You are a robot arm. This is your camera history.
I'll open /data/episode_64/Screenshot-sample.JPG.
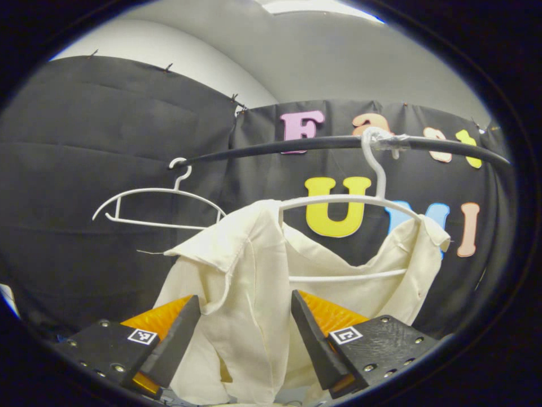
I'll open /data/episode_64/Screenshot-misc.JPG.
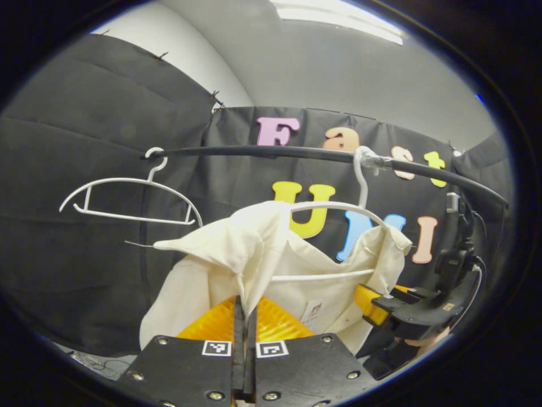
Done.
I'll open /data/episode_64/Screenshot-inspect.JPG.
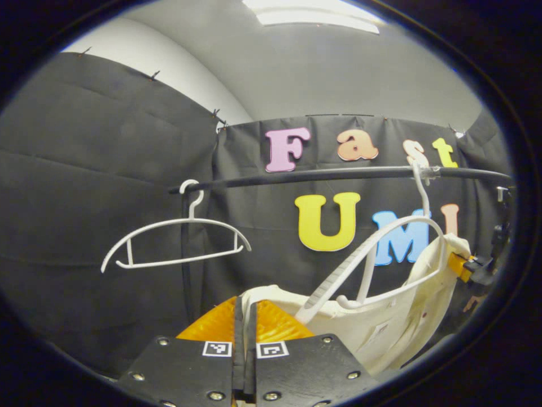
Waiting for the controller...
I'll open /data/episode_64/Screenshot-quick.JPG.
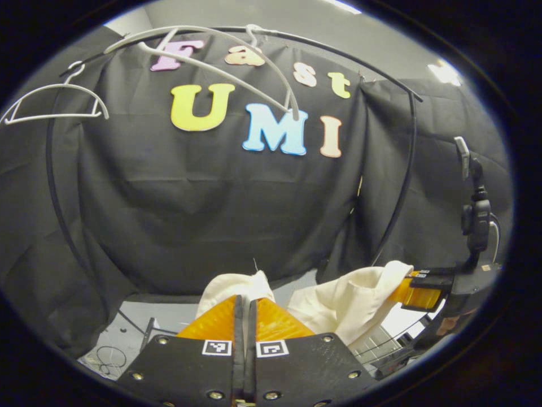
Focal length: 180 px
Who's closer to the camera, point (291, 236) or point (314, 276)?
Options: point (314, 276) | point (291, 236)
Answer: point (291, 236)
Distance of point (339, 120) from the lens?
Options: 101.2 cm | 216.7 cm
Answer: 101.2 cm
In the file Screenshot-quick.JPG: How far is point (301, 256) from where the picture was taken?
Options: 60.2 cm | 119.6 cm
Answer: 119.6 cm
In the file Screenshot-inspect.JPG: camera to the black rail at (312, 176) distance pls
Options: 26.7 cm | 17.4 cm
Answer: 26.7 cm
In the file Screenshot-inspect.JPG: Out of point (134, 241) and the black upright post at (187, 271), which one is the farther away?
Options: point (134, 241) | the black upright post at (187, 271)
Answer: point (134, 241)
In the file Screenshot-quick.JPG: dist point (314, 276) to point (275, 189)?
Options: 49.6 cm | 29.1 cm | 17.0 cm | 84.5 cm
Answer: 84.5 cm
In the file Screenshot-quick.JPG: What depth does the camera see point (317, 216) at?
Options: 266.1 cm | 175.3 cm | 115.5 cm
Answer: 115.5 cm
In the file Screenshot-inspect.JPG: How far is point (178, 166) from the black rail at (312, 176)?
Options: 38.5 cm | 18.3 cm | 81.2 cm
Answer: 81.2 cm
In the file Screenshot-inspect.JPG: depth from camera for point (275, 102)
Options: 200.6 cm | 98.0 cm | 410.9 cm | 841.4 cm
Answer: 200.6 cm
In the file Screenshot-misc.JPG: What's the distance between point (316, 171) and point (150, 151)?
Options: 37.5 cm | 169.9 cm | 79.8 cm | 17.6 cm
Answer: 79.8 cm
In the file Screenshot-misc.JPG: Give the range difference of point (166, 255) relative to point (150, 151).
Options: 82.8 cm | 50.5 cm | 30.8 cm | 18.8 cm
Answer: 50.5 cm
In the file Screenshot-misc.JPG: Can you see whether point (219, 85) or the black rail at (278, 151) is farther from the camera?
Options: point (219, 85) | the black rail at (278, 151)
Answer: point (219, 85)
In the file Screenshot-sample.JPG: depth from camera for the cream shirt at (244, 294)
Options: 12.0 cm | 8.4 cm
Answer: 12.0 cm
